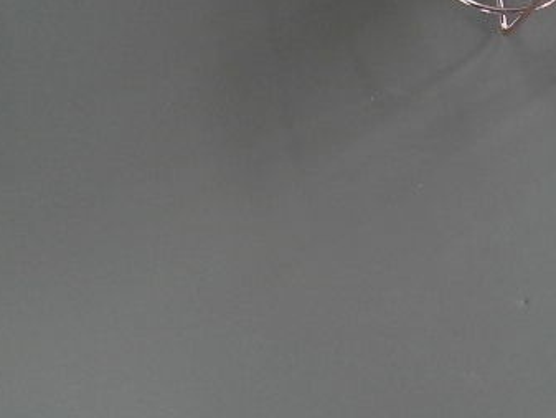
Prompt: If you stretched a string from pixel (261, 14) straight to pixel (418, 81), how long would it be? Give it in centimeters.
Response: 9.6

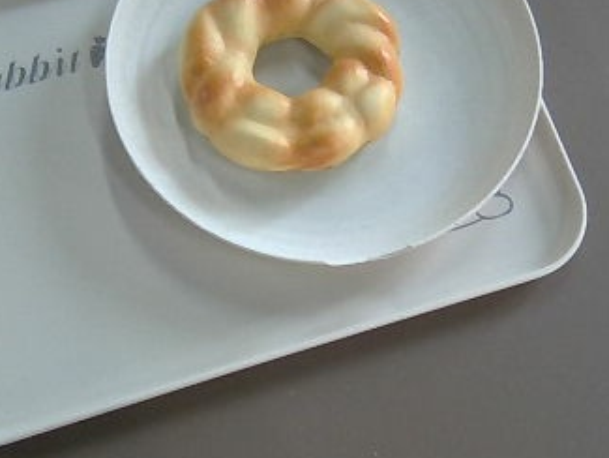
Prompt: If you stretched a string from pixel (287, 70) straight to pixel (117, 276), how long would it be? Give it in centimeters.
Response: 12.8

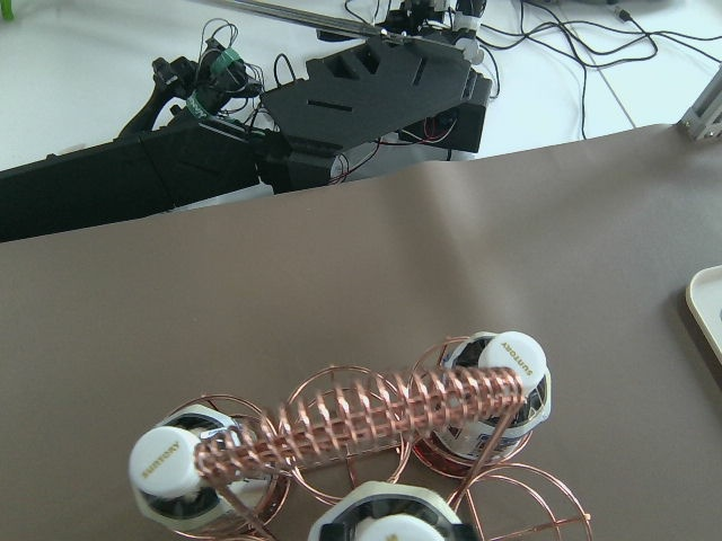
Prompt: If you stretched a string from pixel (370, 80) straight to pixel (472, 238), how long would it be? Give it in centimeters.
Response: 28.0

